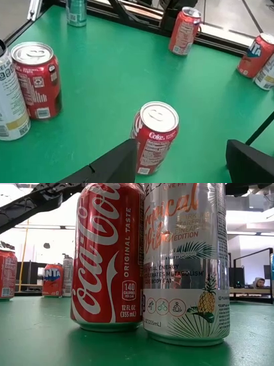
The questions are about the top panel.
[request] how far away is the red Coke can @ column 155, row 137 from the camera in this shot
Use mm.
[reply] 284 millimetres
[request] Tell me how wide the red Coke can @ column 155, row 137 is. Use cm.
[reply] 5.7 centimetres
